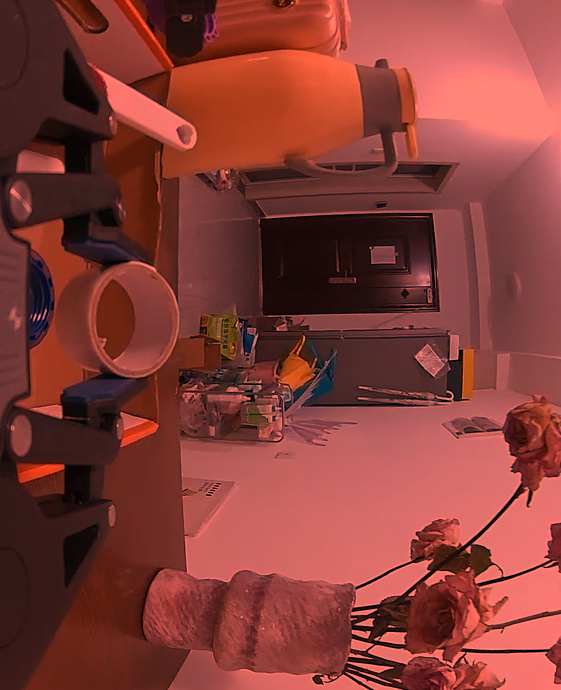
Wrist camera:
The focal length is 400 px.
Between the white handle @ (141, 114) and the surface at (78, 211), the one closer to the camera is the surface at (78, 211).
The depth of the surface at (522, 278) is 328 cm.
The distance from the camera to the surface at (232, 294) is 366 cm.
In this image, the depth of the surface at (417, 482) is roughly 141 cm.
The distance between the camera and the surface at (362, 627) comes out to 37 cm.
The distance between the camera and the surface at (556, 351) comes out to 268 cm.
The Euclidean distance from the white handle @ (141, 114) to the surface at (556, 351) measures 338 cm.
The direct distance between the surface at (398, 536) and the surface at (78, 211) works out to 116 cm.
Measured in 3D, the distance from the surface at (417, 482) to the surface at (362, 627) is 114 cm.
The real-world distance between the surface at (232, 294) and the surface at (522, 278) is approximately 279 cm.
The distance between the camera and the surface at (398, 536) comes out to 100 cm.
